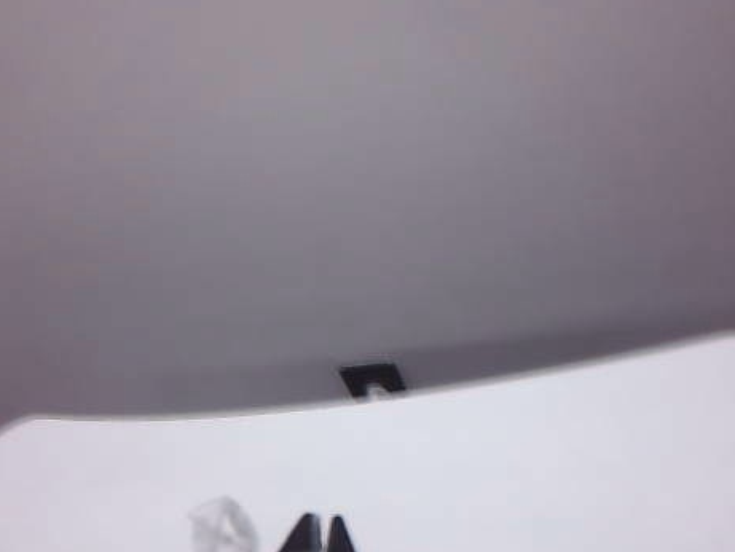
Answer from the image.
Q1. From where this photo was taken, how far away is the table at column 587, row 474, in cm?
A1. 45.2

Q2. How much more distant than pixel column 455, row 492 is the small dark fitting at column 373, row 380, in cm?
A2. 55.4

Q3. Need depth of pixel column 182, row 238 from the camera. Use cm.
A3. 92.5

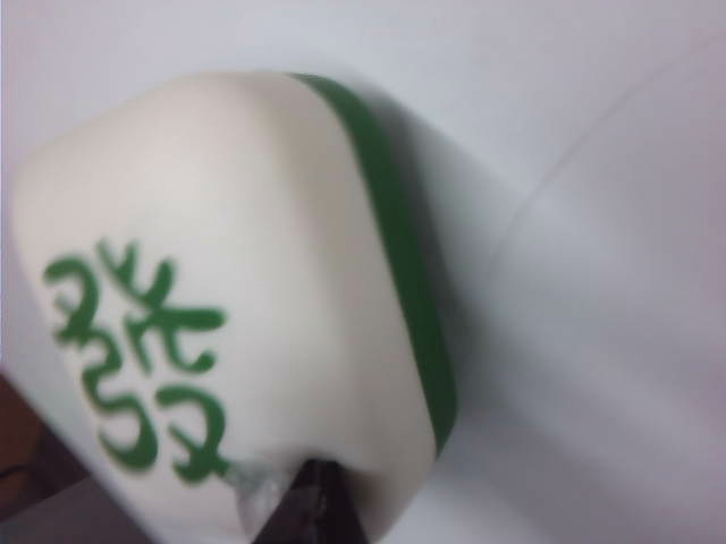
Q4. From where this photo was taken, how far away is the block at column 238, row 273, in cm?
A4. 9.3

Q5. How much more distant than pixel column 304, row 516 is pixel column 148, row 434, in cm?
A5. 2.8

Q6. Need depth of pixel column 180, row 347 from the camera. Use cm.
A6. 9.8

